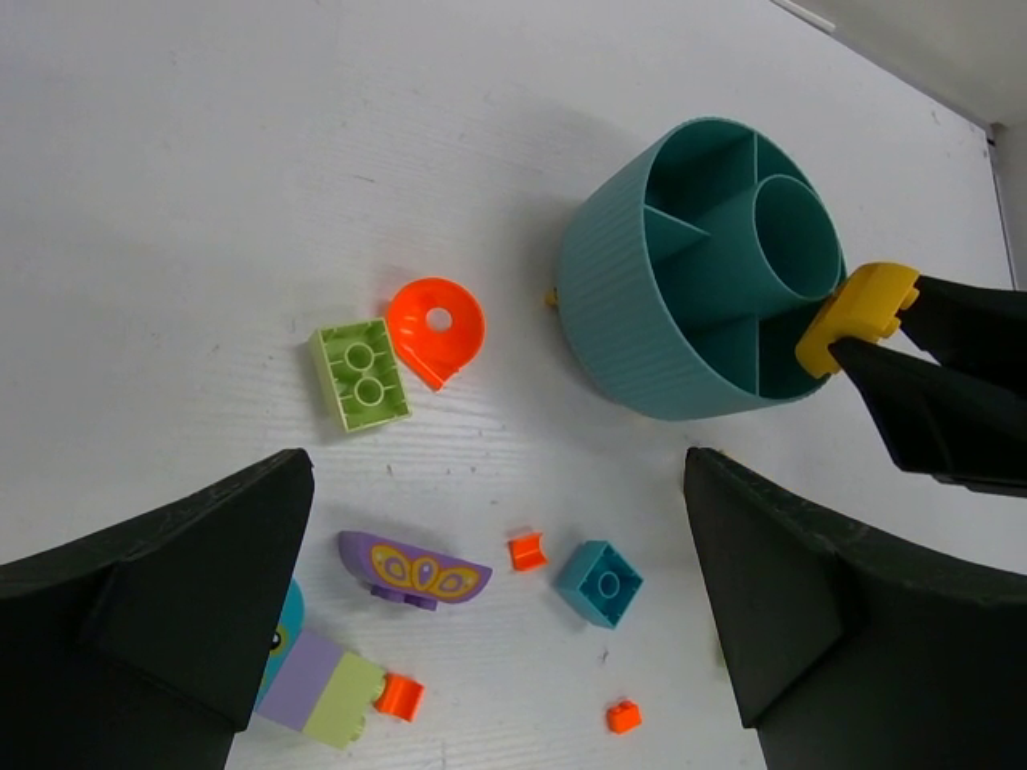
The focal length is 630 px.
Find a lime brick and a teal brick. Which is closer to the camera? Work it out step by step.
Lime brick: pixel (361, 374), depth ≈ 27.9 cm
Teal brick: pixel (602, 584), depth ≈ 33.1 cm
Comparison: 27.9 < 33.1
Answer: lime brick
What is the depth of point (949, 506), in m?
0.53
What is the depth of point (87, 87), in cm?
26.4
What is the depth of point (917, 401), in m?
0.26
